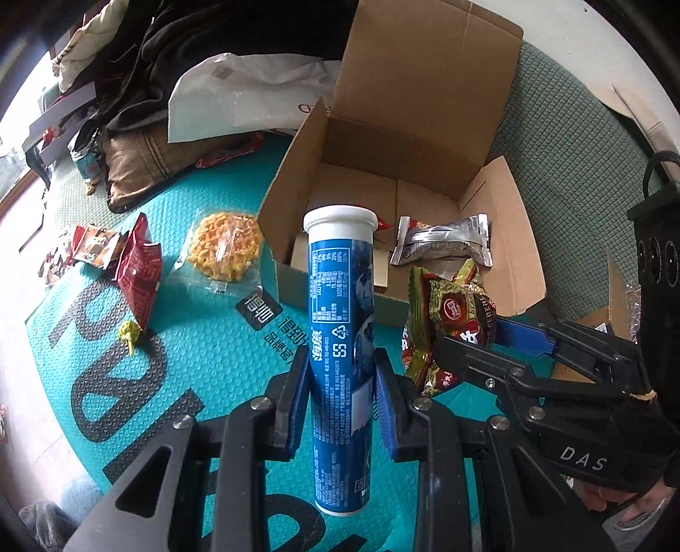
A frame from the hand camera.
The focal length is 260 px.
Between the upright blue tablet tube located at [340, 340] and the teal mat located at [204, 361], the nearer to the camera turns out to be the upright blue tablet tube.
Looking through the camera, the open cardboard box located at [425, 140] is about 0.302 metres away.
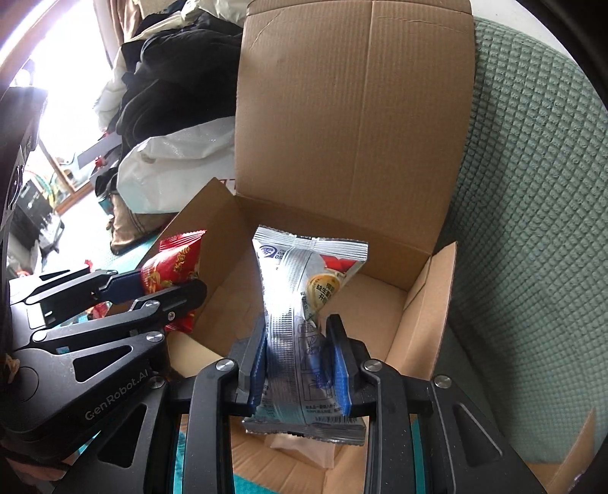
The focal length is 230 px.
Between the red packet located at [174, 276] and the silver snack packet located at [304, 304], the nearer to the camera turns out to be the silver snack packet.
Looking through the camera, the box lid located at [353, 113] is about 0.162 metres away.
